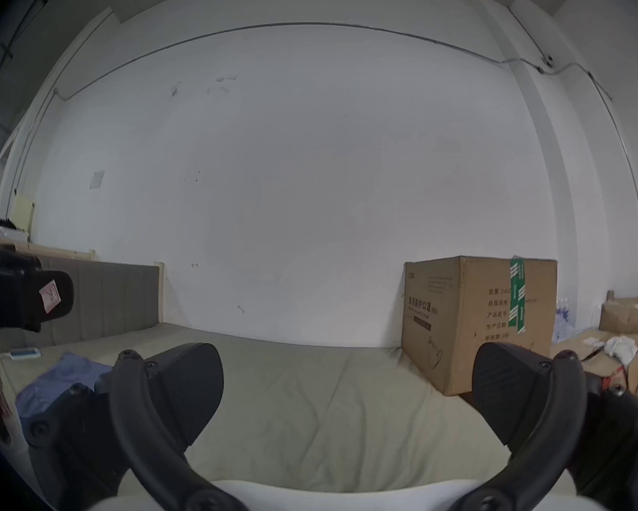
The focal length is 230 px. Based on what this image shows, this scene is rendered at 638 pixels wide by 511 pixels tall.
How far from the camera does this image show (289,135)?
134.4 cm

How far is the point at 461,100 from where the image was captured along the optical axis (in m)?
1.29

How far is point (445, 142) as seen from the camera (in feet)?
4.20

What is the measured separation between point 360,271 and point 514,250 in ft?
3.71

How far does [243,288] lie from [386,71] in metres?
1.88

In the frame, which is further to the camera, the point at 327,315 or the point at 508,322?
the point at 327,315

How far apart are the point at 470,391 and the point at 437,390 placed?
0.412 ft

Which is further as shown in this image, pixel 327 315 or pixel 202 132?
pixel 202 132

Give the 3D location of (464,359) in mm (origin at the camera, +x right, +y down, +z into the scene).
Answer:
(472, 361, 614)

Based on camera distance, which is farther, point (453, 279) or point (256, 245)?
point (256, 245)

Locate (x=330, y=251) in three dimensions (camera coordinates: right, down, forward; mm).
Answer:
(65, -25, 1281)

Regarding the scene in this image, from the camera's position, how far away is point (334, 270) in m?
1.27

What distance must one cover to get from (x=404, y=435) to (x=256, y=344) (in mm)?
909

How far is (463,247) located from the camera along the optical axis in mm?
1232

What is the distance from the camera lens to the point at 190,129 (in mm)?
1388

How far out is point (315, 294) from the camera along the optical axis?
1.27 meters

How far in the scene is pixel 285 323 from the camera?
126.3 cm
